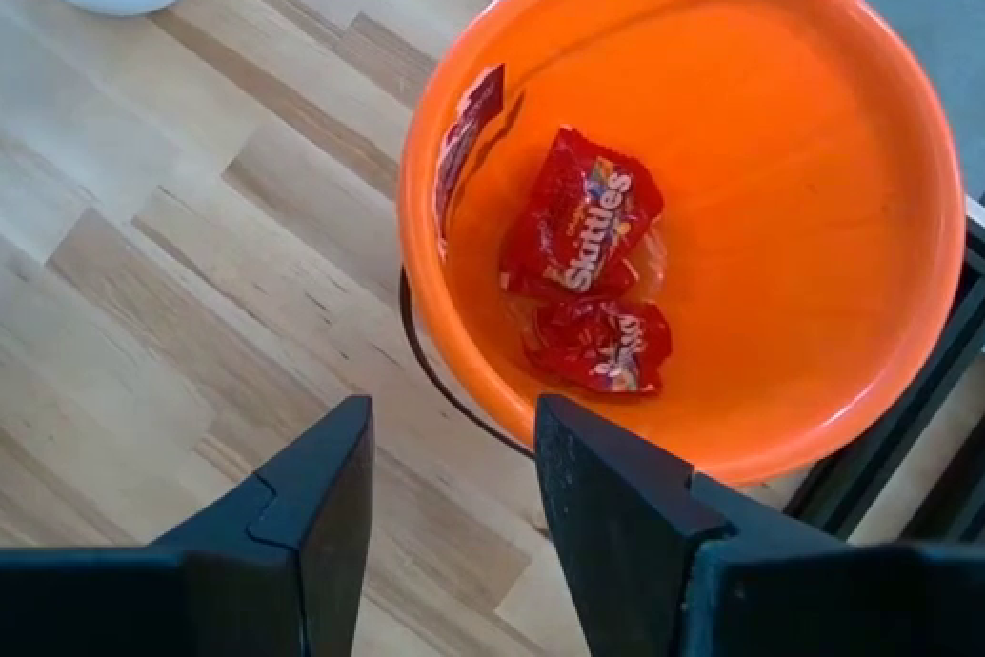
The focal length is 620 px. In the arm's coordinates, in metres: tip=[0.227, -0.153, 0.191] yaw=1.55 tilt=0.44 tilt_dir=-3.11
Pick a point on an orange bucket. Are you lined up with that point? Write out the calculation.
Orange bucket: pixel (888, 179)
Spot straight below the gripper: (446, 394)
Offset right in the picture ≈ 0.143 m
Offset up in the picture ≈ 0.069 m
Picture right, in the arm's axes = (cos(yaw), sin(yaw)) = (cos(1.55), sin(1.55)) = (0.021, 1.000)
Picture up, in the arm's axes = (-sin(yaw), cos(yaw)) = (-1.000, 0.021)
Move = offset right · picture right + offset up · picture up = 0.143 · (0.021, 1.000) + 0.069 · (-1.000, 0.021) = (-0.066, 0.144) m
Target = tip + move = (0.227, -0.153) + (-0.066, 0.144) = (0.161, -0.009) m
Length of the move = √((-0.066)² + 0.144²) = 0.158 m
Lined up (within 0.02 m)? 0.158 ≥ 0.02, so no
